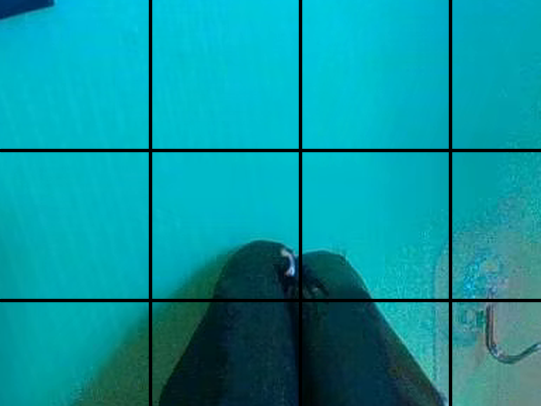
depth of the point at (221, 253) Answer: ~0.100 meters.
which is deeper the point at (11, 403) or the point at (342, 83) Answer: The point at (342, 83).
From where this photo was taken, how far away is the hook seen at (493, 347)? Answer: ~0.187 meters.
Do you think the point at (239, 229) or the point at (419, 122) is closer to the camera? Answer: The point at (239, 229).
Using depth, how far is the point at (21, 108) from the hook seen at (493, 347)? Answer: ~0.166 meters.
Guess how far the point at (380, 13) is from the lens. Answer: ~0.115 meters.
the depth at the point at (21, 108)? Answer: ~0.072 meters.
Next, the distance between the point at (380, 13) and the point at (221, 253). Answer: ~0.057 meters.
